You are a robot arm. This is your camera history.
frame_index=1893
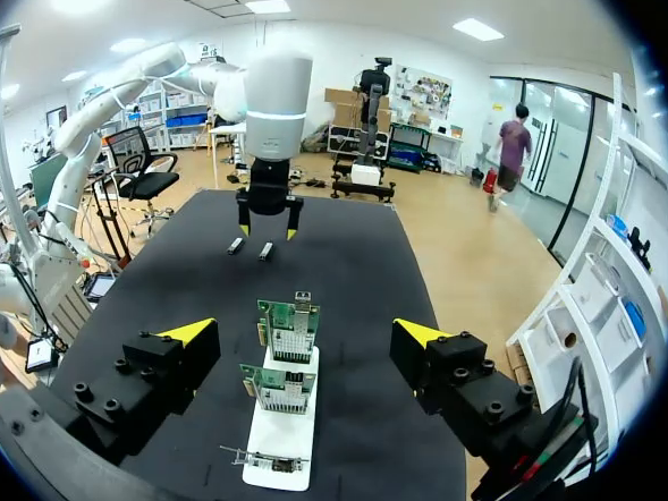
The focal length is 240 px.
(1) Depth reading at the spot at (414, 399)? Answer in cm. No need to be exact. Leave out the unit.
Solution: 29
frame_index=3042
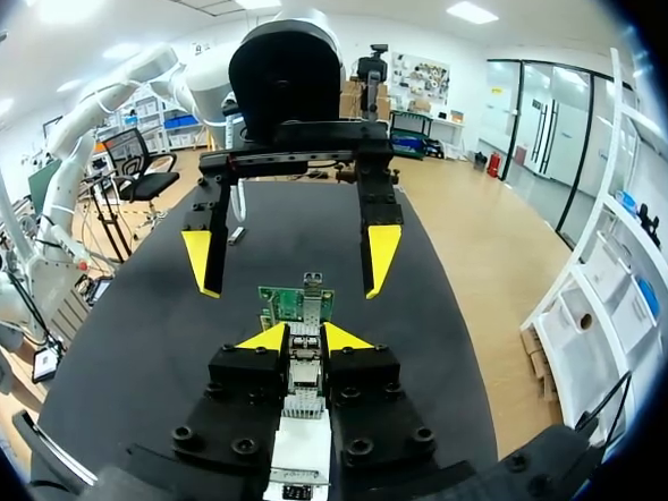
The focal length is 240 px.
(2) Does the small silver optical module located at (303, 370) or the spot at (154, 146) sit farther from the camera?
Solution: spot at (154, 146)
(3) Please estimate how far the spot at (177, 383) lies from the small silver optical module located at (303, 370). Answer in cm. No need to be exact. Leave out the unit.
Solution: 25
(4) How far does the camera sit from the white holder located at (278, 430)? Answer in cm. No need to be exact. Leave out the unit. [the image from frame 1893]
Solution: 23
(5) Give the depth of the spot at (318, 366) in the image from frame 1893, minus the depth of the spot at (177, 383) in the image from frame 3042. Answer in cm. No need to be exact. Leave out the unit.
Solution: 9
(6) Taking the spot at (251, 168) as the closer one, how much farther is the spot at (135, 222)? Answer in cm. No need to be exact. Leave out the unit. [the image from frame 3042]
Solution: 163
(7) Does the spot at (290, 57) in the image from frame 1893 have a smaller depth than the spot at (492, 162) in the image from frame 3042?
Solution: yes
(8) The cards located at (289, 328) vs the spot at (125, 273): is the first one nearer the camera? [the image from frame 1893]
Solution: yes
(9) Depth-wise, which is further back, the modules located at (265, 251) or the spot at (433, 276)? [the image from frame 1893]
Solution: spot at (433, 276)
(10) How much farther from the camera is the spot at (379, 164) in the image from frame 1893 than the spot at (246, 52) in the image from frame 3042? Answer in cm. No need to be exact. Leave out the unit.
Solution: 285
